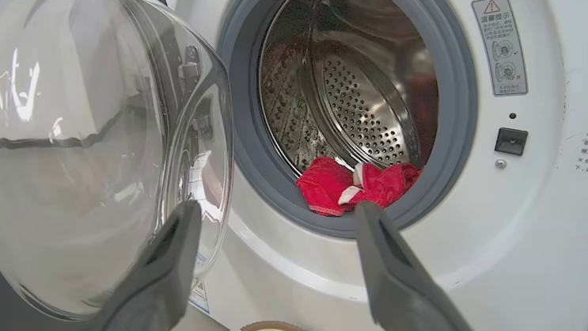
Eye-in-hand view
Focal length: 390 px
Pixel (237, 258) and pixel (315, 111): which one is nearer to the camera? Reply in plain English.

pixel (237, 258)

Please give distance of pixel (315, 111) from pixel (479, 179). Reply in plain English.

The distance is about 22.1 in.

Distance between pixel (237, 258) and pixel (62, 183) please
Reply in plain English.

That's roughly 16.3 in.

What's the camera depth reading for pixel (444, 264)? Reply in plain English.

I'd say 17.0 in.

Give an estimate of the distance between pixel (444, 264) and pixel (192, 174). Reply in plain English.

Close to 11.3 in.

How far away from the viewer does pixel (192, 174) sit? Reply in plain English.

Around 14.7 in.

